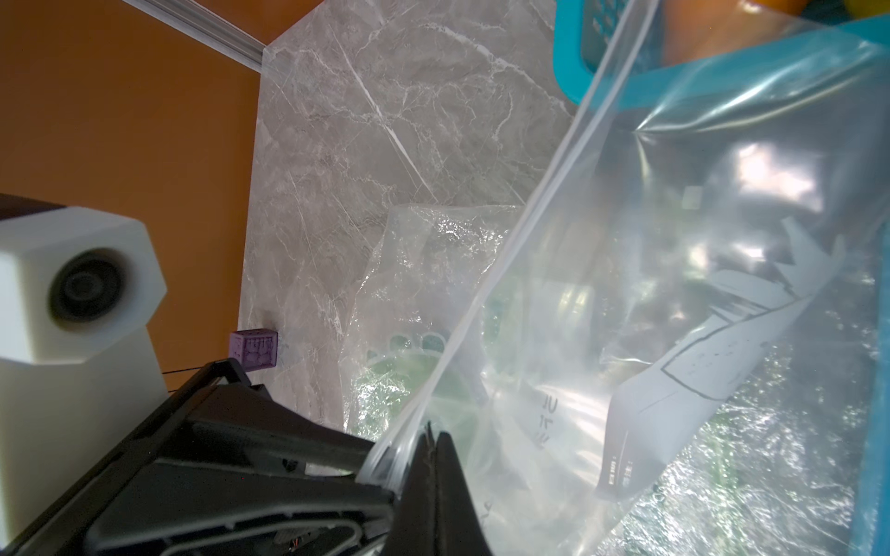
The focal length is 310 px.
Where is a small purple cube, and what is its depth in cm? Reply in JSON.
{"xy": [253, 348], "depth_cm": 50.5}
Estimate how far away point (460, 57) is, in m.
0.33
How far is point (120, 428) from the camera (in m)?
0.11
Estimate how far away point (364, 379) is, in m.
0.39
